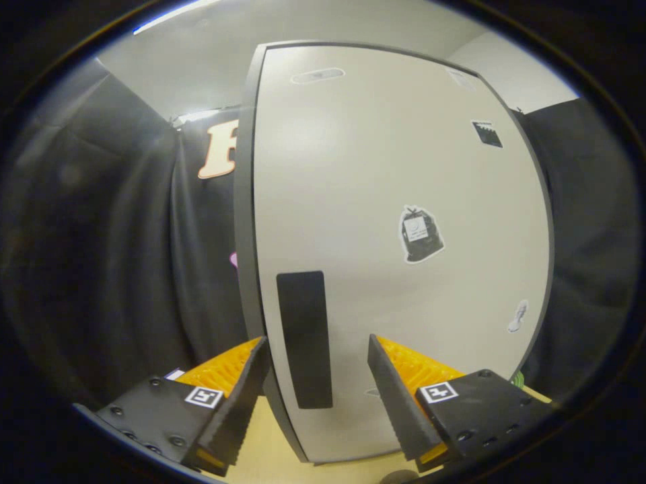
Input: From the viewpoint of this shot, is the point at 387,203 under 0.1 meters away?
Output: No.
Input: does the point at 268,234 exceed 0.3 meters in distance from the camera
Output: No.
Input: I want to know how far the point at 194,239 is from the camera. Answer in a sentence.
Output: The point at 194,239 appears at a camera distance of 0.628 meters.
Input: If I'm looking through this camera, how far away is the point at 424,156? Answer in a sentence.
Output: Along the camera's viewing axis, the point at 424,156 is 0.178 meters out.
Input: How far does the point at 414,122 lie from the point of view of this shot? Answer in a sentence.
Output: Along the camera's viewing axis, the point at 414,122 is 0.182 meters out.
